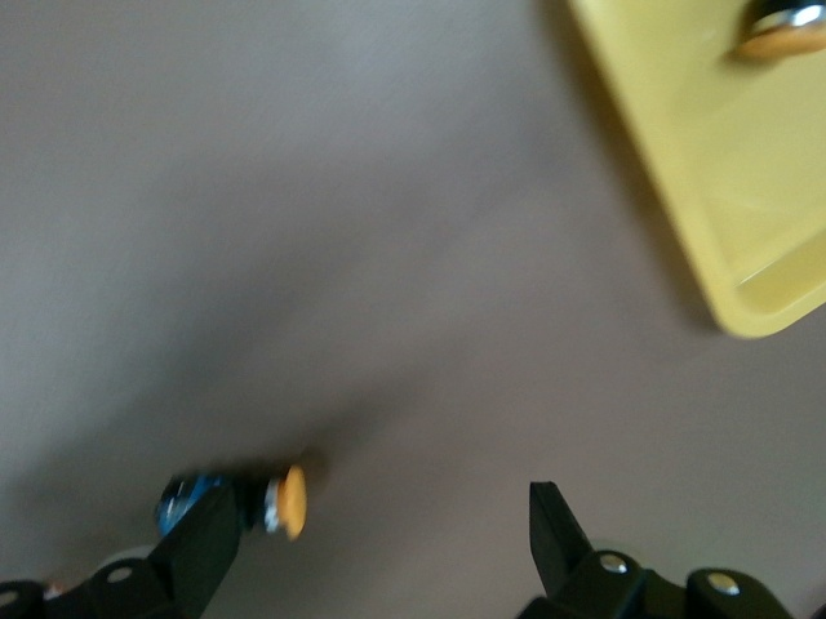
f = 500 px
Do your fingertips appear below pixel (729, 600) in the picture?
No.
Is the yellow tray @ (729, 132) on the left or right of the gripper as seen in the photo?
For the yellow tray @ (729, 132), it's right.
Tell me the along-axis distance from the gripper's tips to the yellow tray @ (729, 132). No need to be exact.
Around 5 inches to go.
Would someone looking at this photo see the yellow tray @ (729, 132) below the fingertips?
No.
